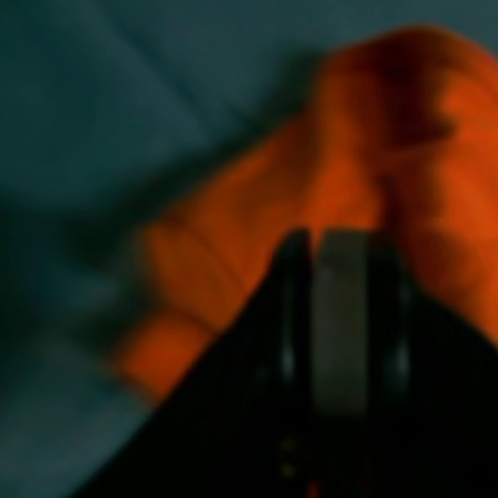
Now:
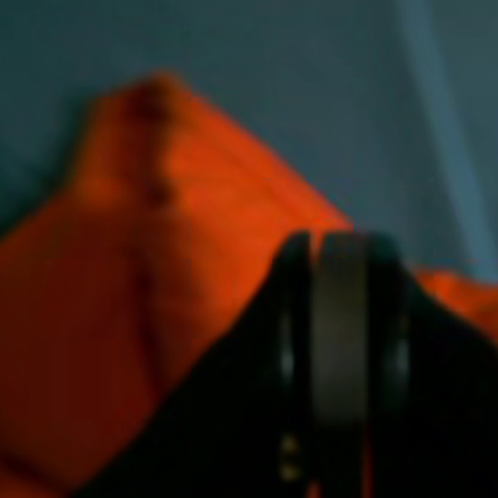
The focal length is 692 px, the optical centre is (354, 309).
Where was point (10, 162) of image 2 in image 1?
[214, 103]
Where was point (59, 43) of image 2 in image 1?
[273, 2]
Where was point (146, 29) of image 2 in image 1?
[360, 0]
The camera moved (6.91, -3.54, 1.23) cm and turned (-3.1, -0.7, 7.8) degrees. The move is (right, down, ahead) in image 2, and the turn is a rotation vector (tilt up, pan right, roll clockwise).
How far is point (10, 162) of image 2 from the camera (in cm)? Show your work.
Same point in image 1: (214, 103)
Lens distortion: small
Corrected for the turn = (214, 103) rotated by (3.1, 0.7, -7.8) degrees = (191, 83)
Shift in x = 191 - 10 = 181 px
Pixels from centre = 191 - 354 = -163 px
Depth = (focal length * move right - pixels from centre * move ahead) / shift = (692 * 6.91 - (-163) * 1.23) / 181 = (4781.72 - (-200.49)) / 181 = 4982.21 / 181 = 27.5 cm
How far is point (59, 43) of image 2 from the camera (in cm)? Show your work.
Same point in image 1: (273, 2)
Lens distortion: small
Corrected for the turn = (273, 2) rotated by (3.1, 0.7, -7.8) degrees = (235, -29)
Shift in x = 235 - 59 = 176 px
Pixels from centre = 235 - 354 = -119 px
Depth = (focal length * move right - pixels from centre * move ahead) / shift = (692 * 6.91 - (-119) * 1.23) / 176 = (4781.72 - (-146.37)) / 176 = 4928.09 / 176 = 28.0 cm
